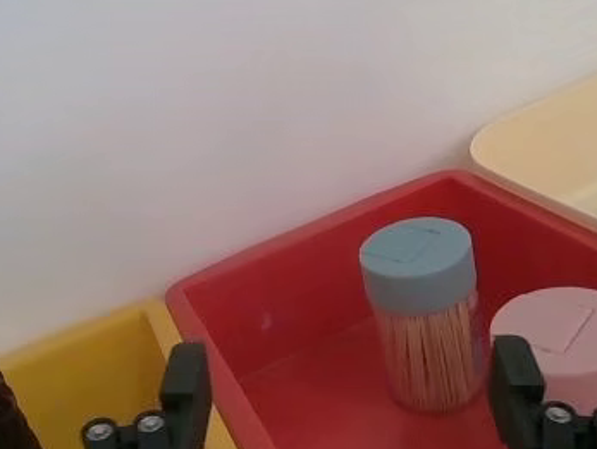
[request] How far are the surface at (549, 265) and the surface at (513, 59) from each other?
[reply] 15.0 centimetres.
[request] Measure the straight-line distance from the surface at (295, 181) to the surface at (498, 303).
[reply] 12.8 centimetres.
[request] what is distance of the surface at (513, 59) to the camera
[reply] 40.3 centimetres.
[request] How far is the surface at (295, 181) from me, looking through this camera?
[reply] 37.7 centimetres.
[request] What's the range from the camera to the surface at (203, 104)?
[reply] 34.6 centimetres.
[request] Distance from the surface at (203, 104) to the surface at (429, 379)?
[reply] 17.3 centimetres.
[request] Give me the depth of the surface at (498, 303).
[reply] 35.2 centimetres.
